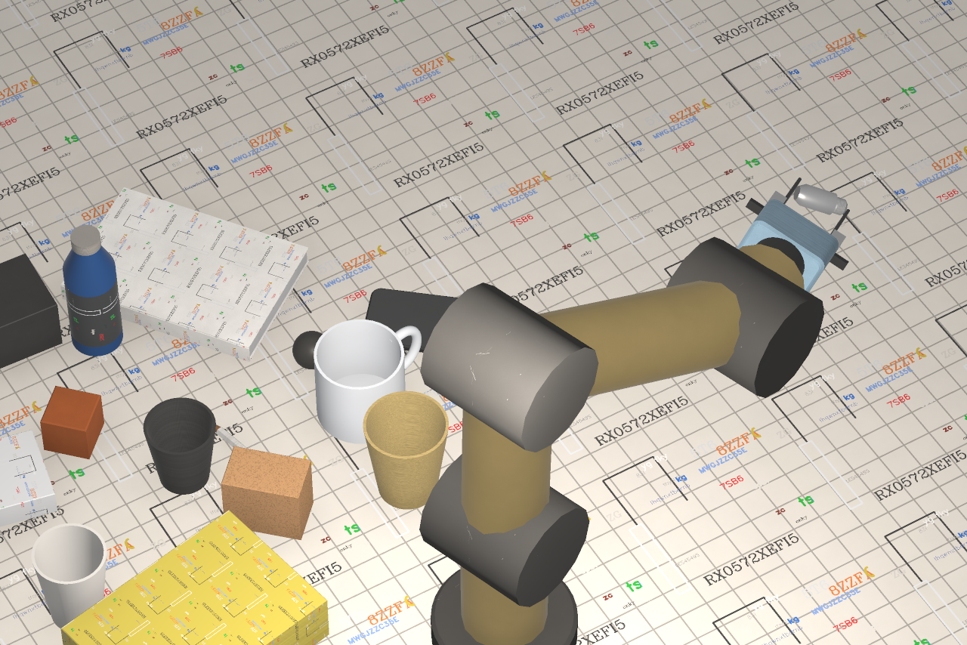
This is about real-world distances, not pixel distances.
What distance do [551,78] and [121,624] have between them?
0.878m

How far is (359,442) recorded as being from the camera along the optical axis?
13.486ft

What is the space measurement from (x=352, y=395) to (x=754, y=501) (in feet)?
1.364

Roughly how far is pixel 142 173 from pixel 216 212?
0.099 m

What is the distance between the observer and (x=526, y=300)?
13.885ft

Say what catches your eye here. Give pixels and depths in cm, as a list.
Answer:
- cup (406, 446): 407.7 cm

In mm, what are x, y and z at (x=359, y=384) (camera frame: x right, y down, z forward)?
(-127, 63, 4157)

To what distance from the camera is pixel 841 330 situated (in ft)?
13.796

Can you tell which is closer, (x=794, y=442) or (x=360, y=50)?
(x=794, y=442)

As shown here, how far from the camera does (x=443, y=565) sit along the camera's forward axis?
4.016 metres

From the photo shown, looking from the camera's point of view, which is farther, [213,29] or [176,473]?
[213,29]

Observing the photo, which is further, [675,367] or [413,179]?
[413,179]

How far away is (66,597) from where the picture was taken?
3.907 m

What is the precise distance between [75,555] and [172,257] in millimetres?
416

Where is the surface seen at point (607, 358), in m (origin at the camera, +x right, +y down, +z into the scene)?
(0.112, 0.032, 3.673)

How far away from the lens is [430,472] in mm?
4015

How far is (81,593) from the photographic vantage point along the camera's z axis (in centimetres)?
390.4

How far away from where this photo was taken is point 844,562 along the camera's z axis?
4.016 metres
